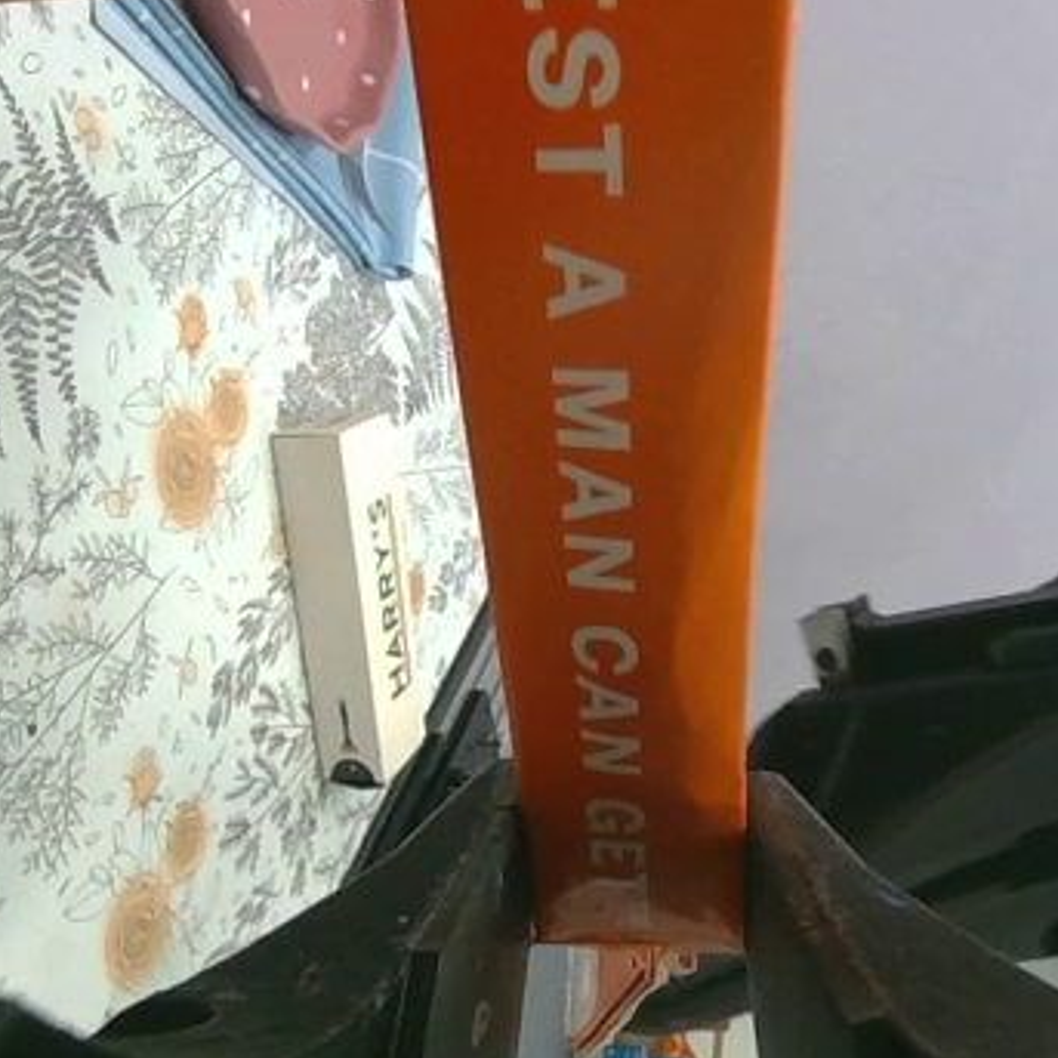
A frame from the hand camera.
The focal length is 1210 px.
**Seen from the camera, does the box @ 343,510 appear closer or farther than the orange pack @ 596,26?
Options: closer | farther**
farther

**Which direction, right or left, would a robot push the orange pack to get it to the box @ 343,510?
Options: right | left**
left

**With fingers that open to 4 inches, is the box @ 343,510 narrow enough for the gripper to close around it?
Options: No | Yes**
Yes

